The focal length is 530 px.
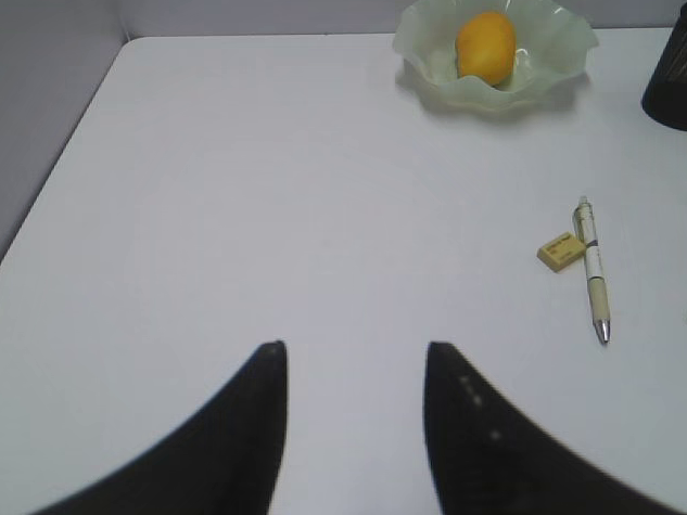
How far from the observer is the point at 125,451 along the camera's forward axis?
351mm

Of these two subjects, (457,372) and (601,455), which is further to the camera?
(601,455)

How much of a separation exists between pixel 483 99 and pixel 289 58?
248mm

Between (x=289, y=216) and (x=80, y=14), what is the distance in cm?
34.5

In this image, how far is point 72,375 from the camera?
38.6 cm

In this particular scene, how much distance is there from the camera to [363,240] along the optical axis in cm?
45.7

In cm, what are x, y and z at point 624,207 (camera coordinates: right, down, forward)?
(24.7, -4.4, 47.2)

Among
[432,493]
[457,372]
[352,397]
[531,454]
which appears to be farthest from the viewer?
[352,397]

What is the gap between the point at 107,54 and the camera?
64.2cm

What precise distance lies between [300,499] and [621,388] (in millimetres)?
224

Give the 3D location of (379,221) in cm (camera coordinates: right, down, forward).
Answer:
(3.2, -3.2, 47.1)

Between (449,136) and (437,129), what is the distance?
0.016 m

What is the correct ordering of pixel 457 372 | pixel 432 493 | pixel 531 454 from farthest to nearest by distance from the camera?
1. pixel 432 493
2. pixel 457 372
3. pixel 531 454

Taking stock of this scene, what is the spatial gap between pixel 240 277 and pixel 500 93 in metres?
0.317

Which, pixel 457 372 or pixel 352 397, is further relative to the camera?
pixel 352 397

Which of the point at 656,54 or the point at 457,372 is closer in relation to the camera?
the point at 457,372

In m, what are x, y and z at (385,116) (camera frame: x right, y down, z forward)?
(0.045, -0.151, 0.568)

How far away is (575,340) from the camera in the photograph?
0.390m

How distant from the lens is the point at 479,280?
0.427 m

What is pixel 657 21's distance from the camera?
0.668 m

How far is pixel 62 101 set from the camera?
54.9 cm

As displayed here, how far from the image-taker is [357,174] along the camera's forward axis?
51.2cm

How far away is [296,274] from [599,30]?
0.521 meters
